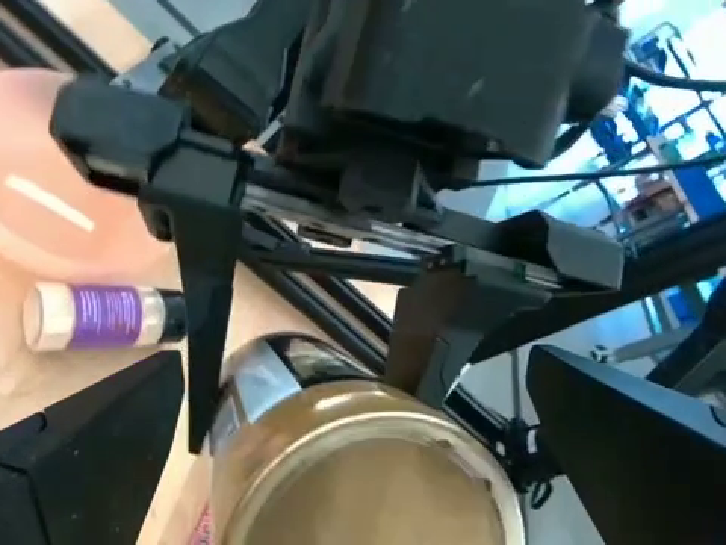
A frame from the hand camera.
- How far is the tan cylindrical can near (351, 468) from my fingertips? Reply in plain English.
- The tan cylindrical can near (351, 468) is located 2.4 cm from the end effector's fingertips.
